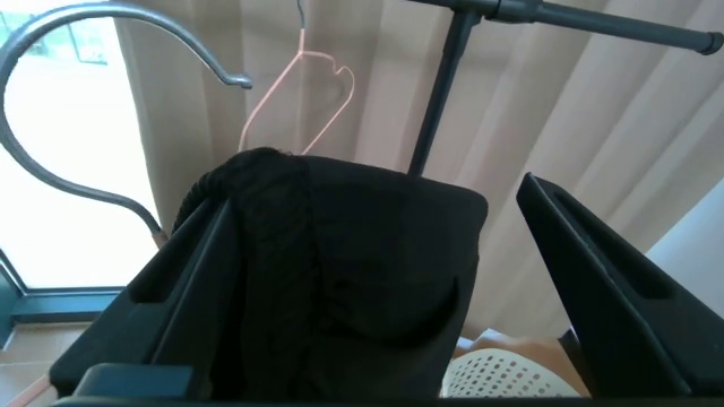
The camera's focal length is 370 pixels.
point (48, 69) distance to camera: 27.1 in
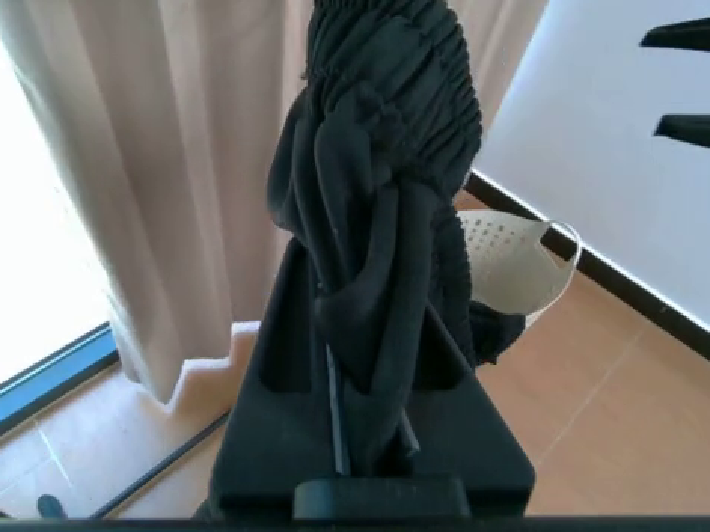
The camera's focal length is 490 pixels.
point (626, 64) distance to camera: 54.9 in
